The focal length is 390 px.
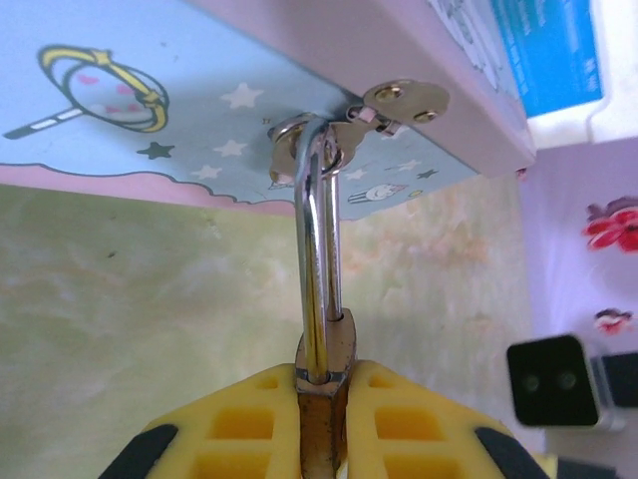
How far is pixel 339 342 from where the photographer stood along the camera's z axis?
0.08 m

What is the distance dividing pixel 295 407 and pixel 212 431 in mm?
15

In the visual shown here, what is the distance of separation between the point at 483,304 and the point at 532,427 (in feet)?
0.67

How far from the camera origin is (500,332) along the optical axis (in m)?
0.42

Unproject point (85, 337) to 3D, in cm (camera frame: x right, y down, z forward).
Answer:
(-5.9, 2.5, 9.8)

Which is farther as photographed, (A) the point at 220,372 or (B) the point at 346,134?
(A) the point at 220,372

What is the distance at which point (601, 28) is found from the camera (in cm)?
30.1

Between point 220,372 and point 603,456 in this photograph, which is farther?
point 603,456

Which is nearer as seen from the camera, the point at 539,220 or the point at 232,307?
the point at 232,307

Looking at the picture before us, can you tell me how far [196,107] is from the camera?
6.4 cm

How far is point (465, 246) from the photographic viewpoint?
14.02 inches

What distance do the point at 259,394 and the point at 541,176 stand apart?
70.8 centimetres

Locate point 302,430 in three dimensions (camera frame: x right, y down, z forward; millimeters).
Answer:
(-3, 37, 75)

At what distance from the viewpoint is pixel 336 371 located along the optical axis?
0.08m

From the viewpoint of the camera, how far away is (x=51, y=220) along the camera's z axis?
0.10m

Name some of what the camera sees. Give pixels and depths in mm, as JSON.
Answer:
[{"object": "cartoon-printed tin", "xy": [200, 100], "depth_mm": 63}, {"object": "brass padlock", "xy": [326, 394], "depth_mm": 72}]

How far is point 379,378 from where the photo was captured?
82 mm

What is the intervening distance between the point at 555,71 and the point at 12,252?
1.315 feet
